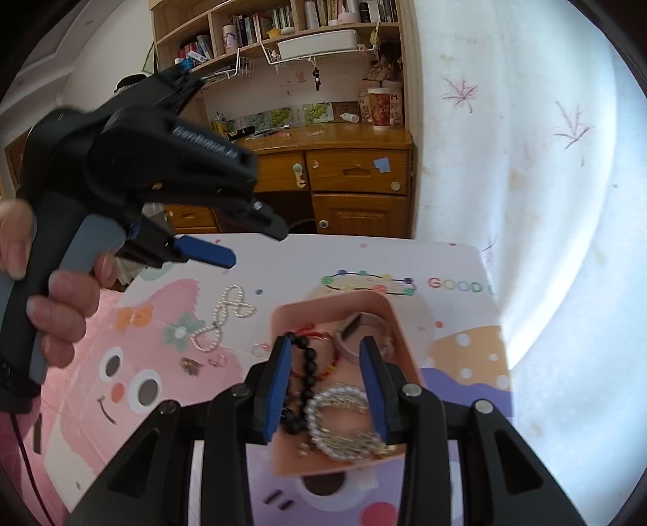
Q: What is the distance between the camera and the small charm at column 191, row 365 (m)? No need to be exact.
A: 0.27 metres.
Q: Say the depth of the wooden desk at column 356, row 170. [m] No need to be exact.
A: 0.74 metres.
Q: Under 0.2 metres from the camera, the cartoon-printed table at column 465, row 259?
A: No.
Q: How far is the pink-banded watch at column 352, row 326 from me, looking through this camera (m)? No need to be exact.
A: 0.27 metres.
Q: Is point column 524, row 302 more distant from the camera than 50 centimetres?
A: No.
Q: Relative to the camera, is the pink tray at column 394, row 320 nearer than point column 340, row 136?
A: Yes.
